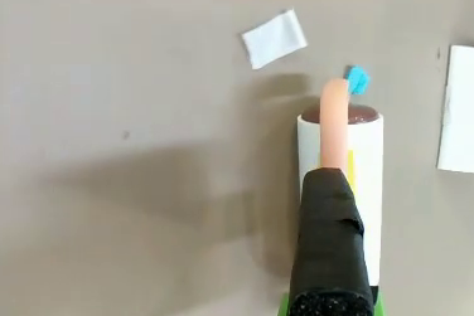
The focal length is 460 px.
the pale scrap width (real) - 2.1 cm
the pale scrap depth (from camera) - 22.8 cm
